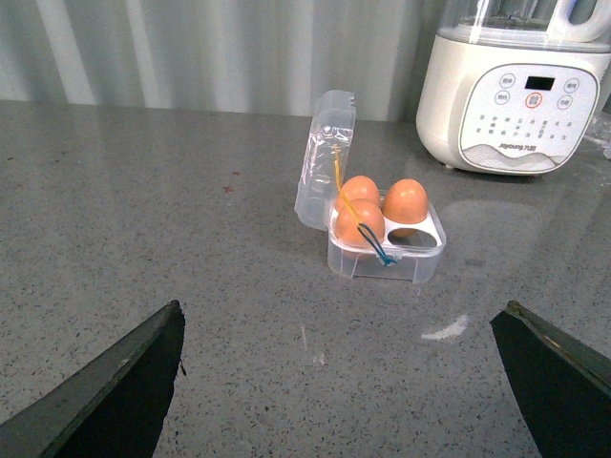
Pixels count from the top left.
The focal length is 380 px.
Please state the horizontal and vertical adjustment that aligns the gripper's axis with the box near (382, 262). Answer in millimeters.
Right by 54 millimeters, down by 103 millimeters
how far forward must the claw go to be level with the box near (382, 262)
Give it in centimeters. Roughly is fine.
About 18 centimeters
